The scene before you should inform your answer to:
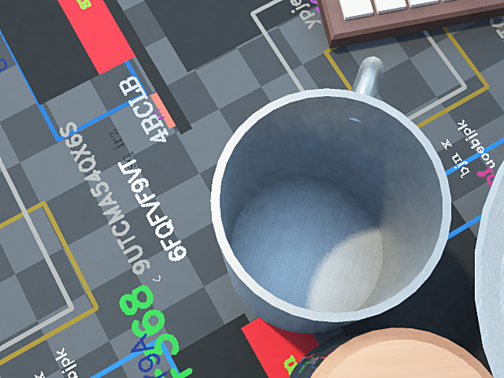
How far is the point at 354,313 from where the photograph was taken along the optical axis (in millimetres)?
208

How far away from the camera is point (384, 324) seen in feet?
1.033

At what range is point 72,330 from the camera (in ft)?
1.033

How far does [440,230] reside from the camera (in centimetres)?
21.6

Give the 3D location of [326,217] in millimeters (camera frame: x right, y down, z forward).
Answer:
(39, 15, 325)

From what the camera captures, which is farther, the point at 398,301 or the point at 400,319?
the point at 400,319

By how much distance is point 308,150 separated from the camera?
11.38 inches

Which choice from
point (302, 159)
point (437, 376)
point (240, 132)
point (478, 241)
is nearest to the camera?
point (437, 376)

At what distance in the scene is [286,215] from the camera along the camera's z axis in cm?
32.6

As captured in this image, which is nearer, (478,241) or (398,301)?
(398,301)

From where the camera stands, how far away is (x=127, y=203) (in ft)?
1.090

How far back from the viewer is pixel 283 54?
355 mm

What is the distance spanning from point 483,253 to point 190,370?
6.02 inches

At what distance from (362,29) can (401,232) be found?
126 millimetres

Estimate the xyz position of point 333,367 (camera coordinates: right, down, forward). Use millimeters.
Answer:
(27, 59, 204)

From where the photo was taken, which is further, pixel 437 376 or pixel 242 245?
pixel 242 245

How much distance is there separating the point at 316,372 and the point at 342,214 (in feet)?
0.430

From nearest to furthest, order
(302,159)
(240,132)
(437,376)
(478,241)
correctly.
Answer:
(437,376)
(240,132)
(478,241)
(302,159)

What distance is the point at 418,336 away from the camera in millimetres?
208

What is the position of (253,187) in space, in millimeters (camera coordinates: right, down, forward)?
(1, -1, 310)

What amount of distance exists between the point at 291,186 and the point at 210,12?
11.6 cm

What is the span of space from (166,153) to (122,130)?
2.9cm

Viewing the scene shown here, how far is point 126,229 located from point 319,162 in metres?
0.109
